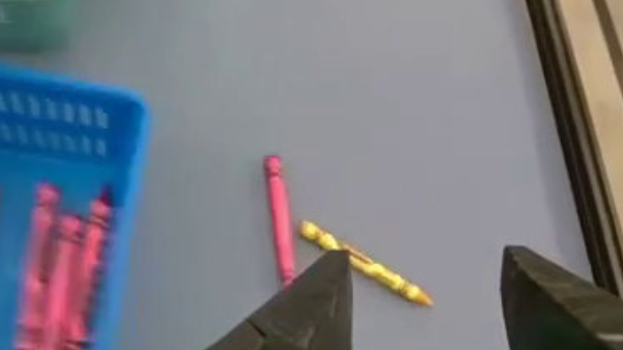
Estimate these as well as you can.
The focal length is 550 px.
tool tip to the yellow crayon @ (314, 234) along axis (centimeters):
19.0
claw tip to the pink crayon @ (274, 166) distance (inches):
8.8
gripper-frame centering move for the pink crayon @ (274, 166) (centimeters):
6.7 to the left, then 4.5 down
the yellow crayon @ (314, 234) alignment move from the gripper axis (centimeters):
4.3 to the left, then 8.0 down
